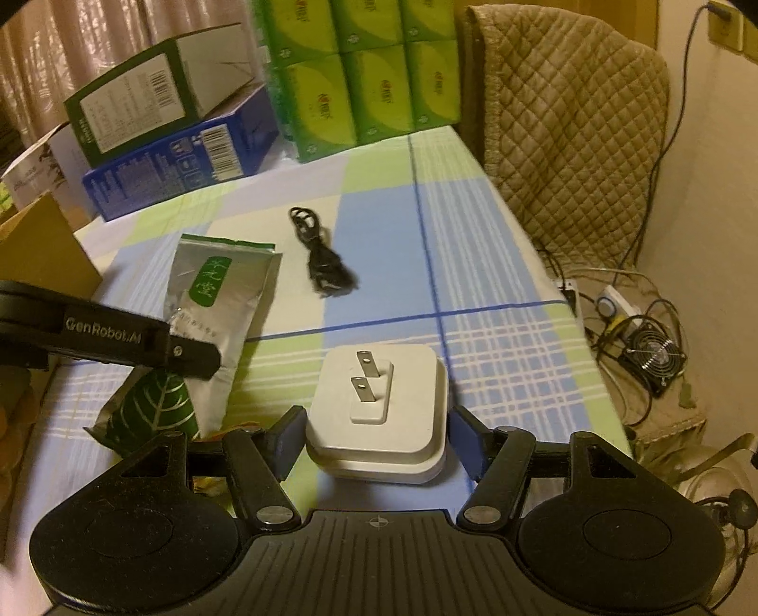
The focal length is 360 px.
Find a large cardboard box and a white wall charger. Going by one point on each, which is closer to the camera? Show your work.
Large cardboard box: pixel (159, 93), depth ≈ 29.5 cm
White wall charger: pixel (377, 415), depth ≈ 12.8 cm
Compare the depths: 12.8 < 29.5
Closer: white wall charger
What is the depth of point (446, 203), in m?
0.309
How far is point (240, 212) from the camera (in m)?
0.349
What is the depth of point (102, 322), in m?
0.099
